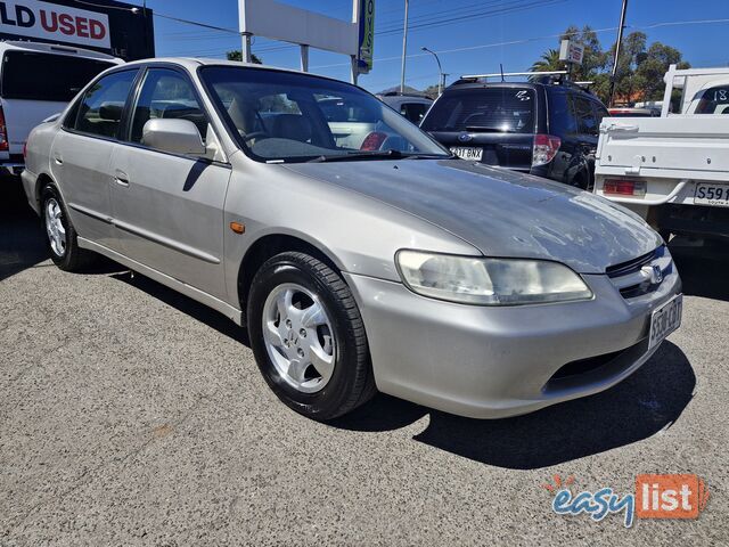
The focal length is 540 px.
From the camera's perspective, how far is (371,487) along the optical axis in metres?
2.04

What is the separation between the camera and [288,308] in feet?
7.91

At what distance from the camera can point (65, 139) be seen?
3.98 m

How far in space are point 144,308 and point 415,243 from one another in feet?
7.92

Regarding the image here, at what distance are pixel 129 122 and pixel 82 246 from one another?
1.14m

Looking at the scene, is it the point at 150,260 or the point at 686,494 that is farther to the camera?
the point at 150,260

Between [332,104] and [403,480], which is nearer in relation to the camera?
[403,480]

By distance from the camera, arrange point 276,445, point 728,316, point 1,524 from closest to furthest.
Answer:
1. point 1,524
2. point 276,445
3. point 728,316

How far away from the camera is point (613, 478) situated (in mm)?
2115

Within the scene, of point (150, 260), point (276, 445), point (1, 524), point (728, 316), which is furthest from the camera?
point (728, 316)

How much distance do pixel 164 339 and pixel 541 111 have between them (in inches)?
160

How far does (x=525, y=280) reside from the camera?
197cm

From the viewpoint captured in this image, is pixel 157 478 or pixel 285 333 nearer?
pixel 157 478

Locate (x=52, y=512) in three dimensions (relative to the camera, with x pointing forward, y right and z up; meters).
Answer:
(1.85, -1.06, -0.81)

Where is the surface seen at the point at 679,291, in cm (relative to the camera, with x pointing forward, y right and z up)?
(258, 149, -8)

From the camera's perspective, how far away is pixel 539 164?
17.0ft

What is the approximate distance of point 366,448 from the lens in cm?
227

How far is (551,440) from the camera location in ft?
7.70

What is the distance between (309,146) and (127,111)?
1.37m

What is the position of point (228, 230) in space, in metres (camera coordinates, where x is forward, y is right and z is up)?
(2.62, -0.66, 0.21)

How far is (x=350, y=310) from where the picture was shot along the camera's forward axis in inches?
82.9

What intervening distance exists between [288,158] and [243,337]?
3.82ft

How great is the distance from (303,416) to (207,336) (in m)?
1.09
